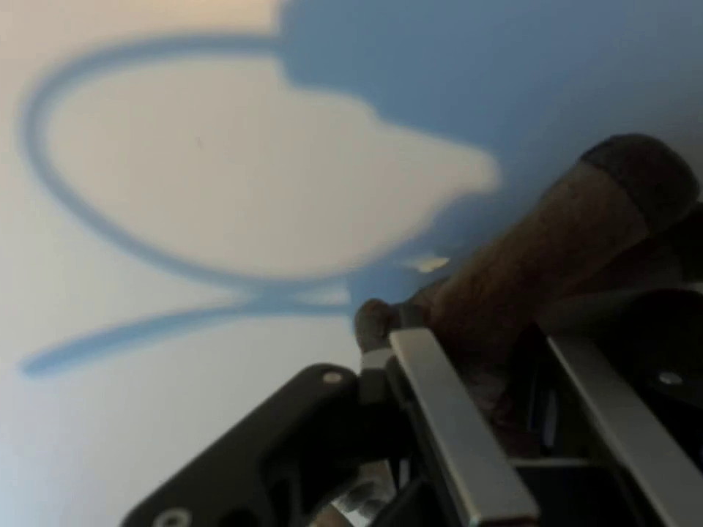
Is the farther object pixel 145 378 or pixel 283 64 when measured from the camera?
pixel 145 378

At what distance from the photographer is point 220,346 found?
21.3cm

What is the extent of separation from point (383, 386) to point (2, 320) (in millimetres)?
167

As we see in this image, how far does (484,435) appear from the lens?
0.294 ft

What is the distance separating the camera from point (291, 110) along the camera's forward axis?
164 millimetres

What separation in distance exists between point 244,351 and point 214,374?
0.02m

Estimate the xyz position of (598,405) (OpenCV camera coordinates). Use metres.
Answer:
(0.048, 0.027, 0.102)

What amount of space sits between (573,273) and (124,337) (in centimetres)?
16.8

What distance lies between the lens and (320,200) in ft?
0.59

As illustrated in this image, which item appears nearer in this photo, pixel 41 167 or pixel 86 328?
pixel 41 167

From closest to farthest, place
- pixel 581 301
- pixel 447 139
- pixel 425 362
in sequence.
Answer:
pixel 425 362 < pixel 581 301 < pixel 447 139

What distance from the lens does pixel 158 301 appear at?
203 millimetres

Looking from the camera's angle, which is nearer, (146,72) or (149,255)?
(146,72)

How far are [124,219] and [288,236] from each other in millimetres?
56

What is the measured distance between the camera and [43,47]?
15.8 cm

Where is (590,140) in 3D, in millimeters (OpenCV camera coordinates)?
(74, -38, 164)

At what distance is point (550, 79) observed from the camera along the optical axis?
6.14 inches

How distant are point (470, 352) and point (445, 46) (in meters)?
0.09

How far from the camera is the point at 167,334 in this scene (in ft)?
0.69

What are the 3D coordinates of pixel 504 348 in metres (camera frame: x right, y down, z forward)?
(0.038, 0.021, 0.132)

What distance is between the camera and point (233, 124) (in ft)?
0.55

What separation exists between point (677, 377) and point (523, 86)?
90 mm

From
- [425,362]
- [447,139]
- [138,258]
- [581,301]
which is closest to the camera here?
[425,362]
